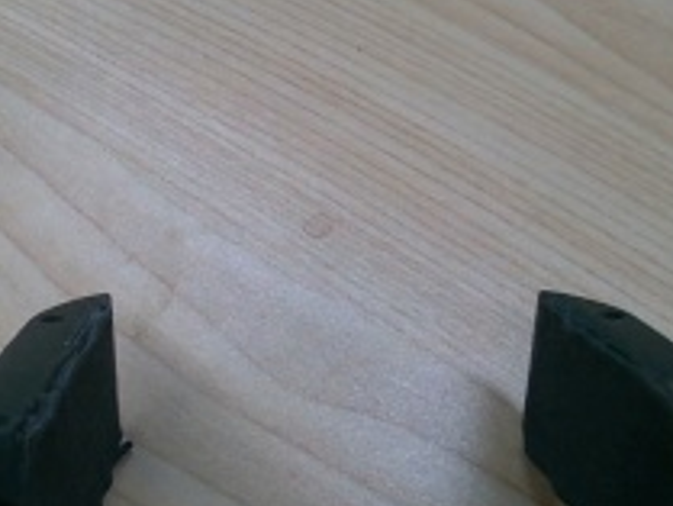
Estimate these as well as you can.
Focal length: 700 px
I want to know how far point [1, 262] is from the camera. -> 0.116 m
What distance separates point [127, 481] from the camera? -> 0.098 m
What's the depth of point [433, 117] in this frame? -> 0.145 m
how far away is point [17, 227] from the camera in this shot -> 0.120 m
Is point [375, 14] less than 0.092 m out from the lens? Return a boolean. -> false
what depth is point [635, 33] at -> 0.164 m
